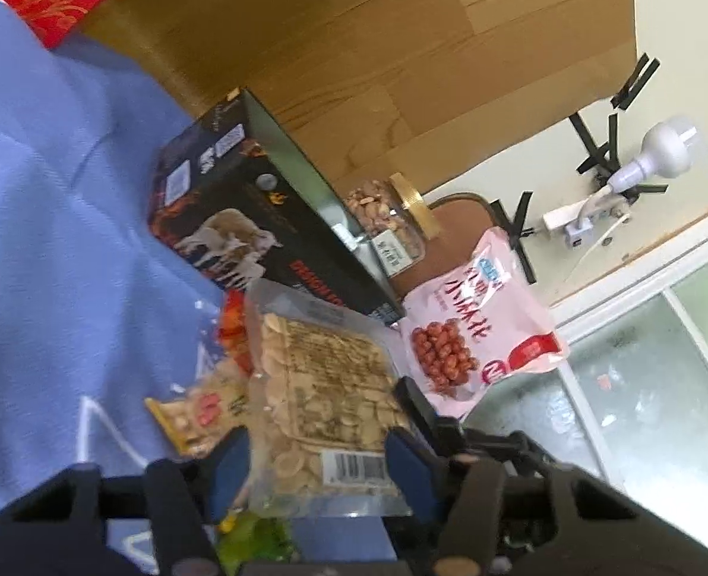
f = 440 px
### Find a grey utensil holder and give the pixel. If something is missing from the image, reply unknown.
unknown

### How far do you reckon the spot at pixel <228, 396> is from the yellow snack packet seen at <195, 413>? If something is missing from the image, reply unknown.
2.2 cm

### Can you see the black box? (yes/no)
yes

